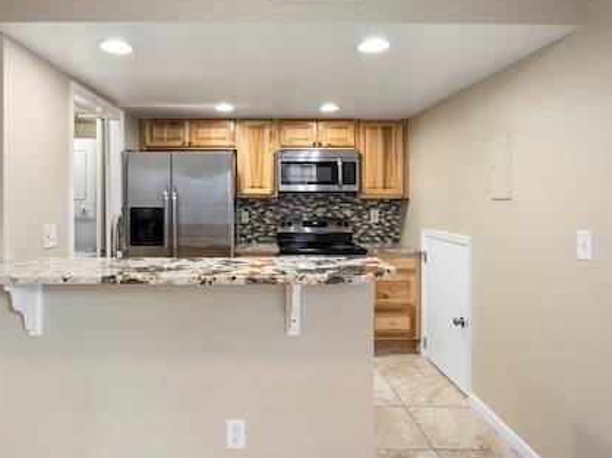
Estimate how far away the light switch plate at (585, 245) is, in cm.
168.6
